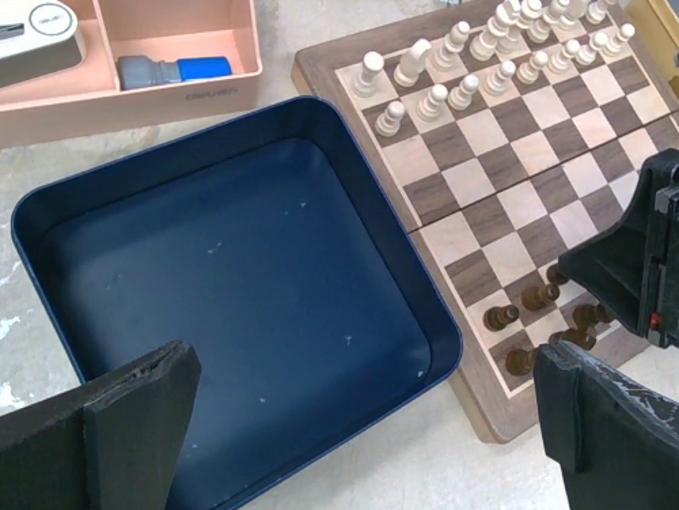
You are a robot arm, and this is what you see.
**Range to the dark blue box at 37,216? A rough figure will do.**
It's 32cm away.

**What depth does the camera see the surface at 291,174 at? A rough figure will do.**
Roughly 39cm from the viewpoint.

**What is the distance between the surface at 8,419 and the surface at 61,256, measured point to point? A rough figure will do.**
Roughly 27cm in a straight line.

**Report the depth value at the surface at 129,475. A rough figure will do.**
Looks like 11cm.

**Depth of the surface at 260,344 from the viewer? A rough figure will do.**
Looks like 36cm.

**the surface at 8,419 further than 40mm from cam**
Yes.

